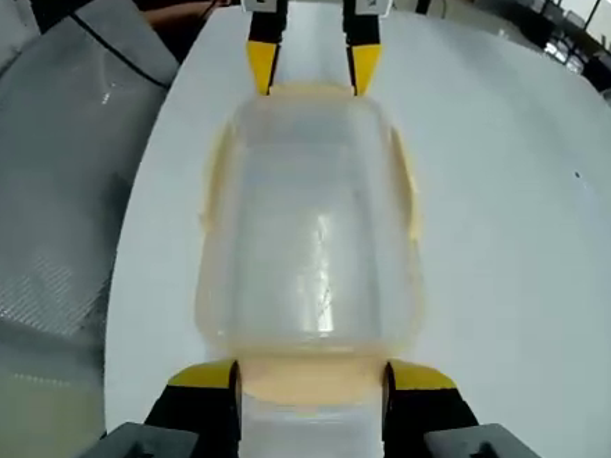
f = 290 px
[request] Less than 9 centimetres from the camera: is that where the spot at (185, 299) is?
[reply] no
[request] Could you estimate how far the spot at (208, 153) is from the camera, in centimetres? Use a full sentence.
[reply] The depth of the spot at (208, 153) is 27.7 centimetres.
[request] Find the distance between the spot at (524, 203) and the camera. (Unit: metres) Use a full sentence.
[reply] The spot at (524, 203) has a depth from the camera of 0.264 metres.
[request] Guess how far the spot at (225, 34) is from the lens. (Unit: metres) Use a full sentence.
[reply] Along the camera's viewing axis, the spot at (225, 34) is 0.419 metres out.
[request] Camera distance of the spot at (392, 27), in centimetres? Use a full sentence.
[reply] The spot at (392, 27) has a depth from the camera of 45.7 centimetres.
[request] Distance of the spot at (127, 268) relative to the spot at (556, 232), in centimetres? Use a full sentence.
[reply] As the crow flies, the spot at (556, 232) to the spot at (127, 268) is 44.2 centimetres.
